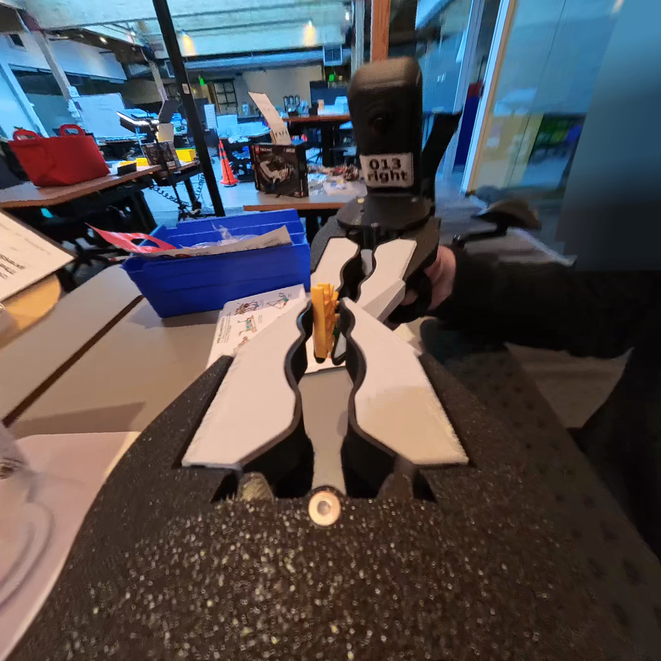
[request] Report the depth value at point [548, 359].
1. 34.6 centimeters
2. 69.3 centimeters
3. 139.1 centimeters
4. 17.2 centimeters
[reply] 3.
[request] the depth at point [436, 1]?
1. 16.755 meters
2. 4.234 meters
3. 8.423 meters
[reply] 2.
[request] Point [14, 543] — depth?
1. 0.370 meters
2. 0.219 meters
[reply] 2.
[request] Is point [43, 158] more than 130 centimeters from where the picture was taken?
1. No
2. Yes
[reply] 2.
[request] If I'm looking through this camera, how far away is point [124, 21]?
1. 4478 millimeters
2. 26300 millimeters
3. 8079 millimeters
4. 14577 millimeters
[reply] 1.
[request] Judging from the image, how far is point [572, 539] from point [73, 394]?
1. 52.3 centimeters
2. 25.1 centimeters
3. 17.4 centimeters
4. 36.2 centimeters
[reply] 1.
